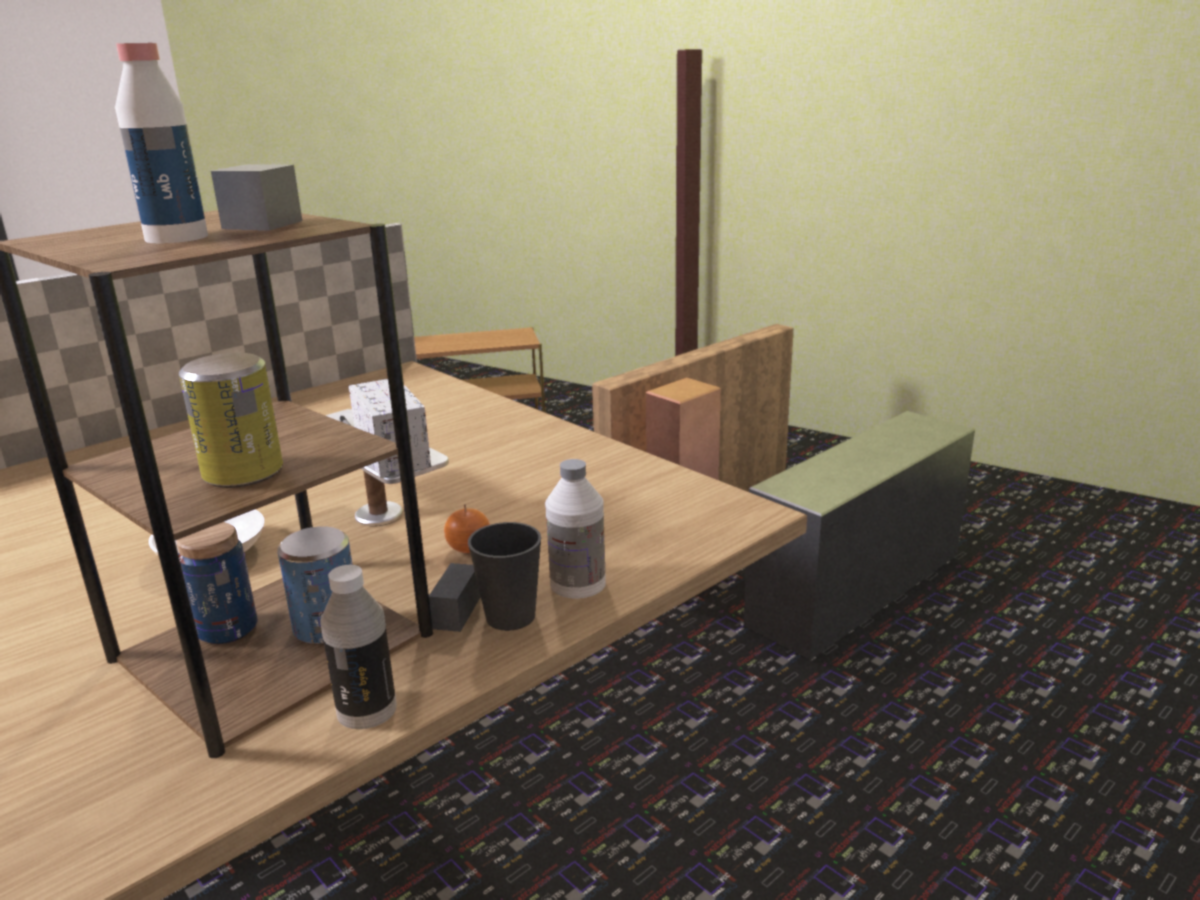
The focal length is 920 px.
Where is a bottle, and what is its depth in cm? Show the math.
Location: (575, 534)
Opposite edges: (573, 459), (577, 597)
Apparent size = sqrt((577 - 573)**2 + (597 - 459)**2) = 138 px
Real size ~ 16.5 cm
Depth = focal length * real size / apparent size = 920 * 16.5 / 138 = 110.0 cm
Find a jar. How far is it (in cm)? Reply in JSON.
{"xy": [218, 584], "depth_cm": 97.0}
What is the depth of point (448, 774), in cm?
202.8
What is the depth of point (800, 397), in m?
3.785
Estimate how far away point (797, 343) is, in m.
3.709
